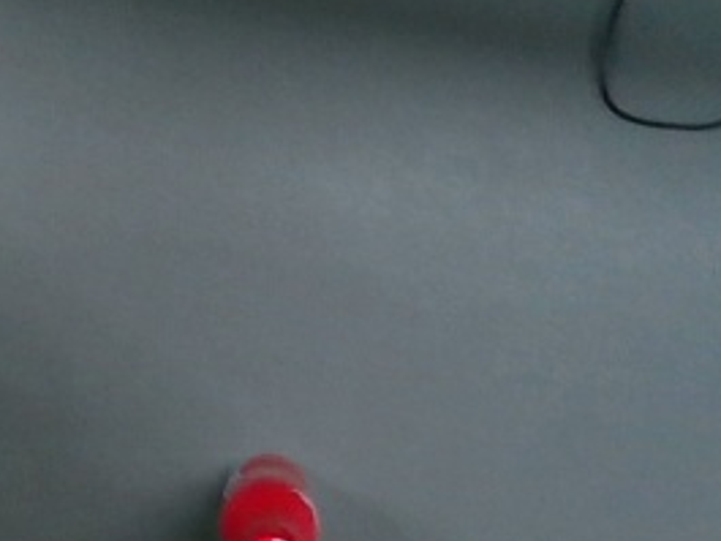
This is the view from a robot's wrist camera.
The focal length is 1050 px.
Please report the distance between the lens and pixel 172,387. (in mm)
~655 mm
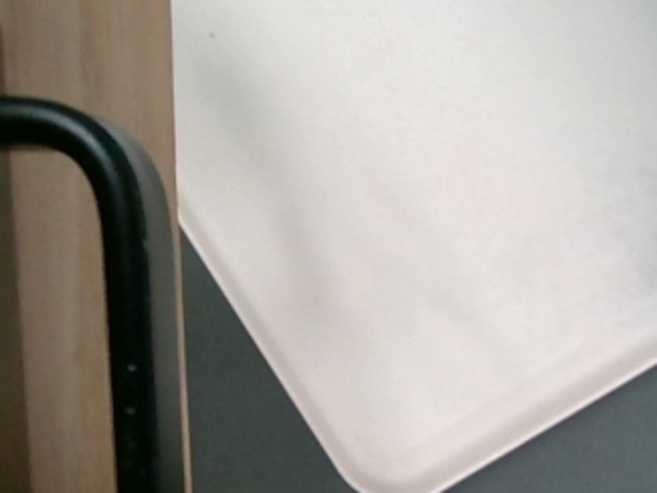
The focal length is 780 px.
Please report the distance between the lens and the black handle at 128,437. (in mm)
~121 mm
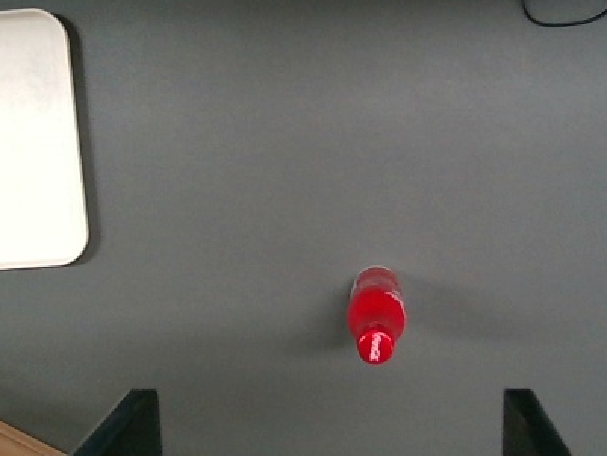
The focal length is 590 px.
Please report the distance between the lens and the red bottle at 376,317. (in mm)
~465 mm
